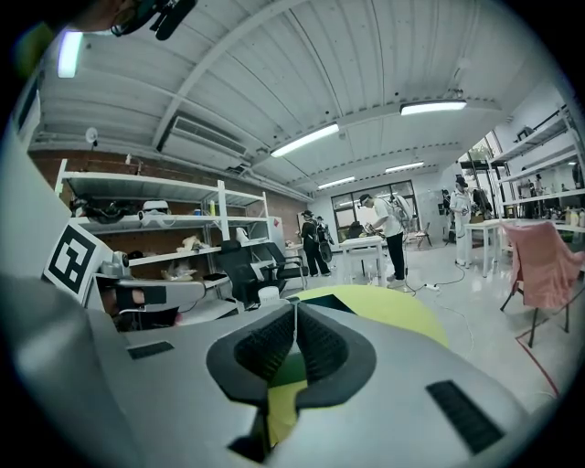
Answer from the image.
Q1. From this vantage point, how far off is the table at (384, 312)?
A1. approximately 0.43 metres

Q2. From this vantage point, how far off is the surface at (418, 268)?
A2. approximately 2.32 metres

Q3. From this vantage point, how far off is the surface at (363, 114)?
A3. approximately 1.85 metres

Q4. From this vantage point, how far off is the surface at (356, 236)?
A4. approximately 4.68 metres

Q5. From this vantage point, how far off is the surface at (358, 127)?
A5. approximately 2.37 metres

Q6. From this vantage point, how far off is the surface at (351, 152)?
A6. approximately 3.38 metres

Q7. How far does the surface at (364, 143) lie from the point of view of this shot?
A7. approximately 3.00 metres

